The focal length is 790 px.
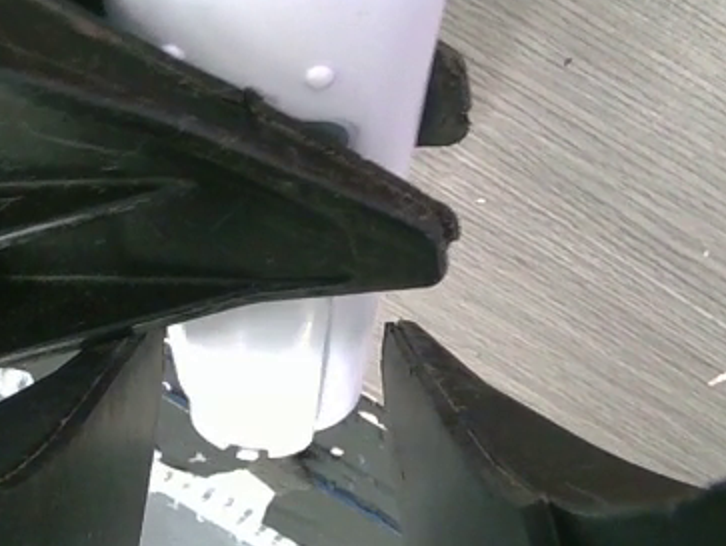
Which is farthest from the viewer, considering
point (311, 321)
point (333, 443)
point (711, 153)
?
point (333, 443)

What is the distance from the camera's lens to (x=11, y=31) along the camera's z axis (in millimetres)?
80

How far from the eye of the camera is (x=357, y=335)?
15.3 cm

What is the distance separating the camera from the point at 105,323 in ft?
0.378

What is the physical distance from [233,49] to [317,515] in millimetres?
329

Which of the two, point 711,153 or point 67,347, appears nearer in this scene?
point 67,347

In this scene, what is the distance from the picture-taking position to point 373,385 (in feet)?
1.114

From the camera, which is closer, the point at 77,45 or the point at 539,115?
the point at 77,45

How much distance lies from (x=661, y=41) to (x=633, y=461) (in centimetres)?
17.2

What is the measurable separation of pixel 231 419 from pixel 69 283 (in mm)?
61

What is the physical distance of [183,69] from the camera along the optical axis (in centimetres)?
9.1

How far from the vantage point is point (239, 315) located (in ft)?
0.466

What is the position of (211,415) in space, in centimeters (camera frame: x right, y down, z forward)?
(-3.3, 3.1, 16.9)

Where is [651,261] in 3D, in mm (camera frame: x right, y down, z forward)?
(99, -4, 280)

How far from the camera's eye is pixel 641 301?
0.952 ft

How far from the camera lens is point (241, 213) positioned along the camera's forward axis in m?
0.102

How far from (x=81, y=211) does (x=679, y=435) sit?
0.919 feet

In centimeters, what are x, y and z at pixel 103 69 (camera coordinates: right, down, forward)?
(-2.9, -2.3, 8.5)

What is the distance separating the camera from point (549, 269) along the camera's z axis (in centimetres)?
29.0

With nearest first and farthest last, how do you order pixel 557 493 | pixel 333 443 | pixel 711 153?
pixel 557 493 → pixel 711 153 → pixel 333 443

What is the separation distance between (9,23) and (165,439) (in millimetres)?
324

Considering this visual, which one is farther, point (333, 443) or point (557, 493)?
point (333, 443)
